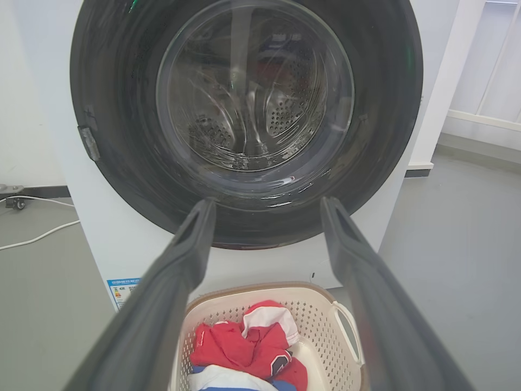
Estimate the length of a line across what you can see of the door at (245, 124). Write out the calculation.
True span ≈ 48.3 cm
Opposite edges: (78, 124), (413, 124)
Apparent span = 413 - 78 = 335 px
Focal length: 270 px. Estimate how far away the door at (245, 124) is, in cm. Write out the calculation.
Distance from the camera = focal length × true span / apparent span = 270 × 48.3 / 335 = 38.9 cm
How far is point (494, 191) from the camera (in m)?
1.226
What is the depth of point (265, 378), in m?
0.445
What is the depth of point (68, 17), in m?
0.308
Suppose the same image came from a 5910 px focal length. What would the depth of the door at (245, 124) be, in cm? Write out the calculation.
Distance from the camera = focal length × true span / apparent span = 5910 × 48.3 / 335 = 852.1 cm
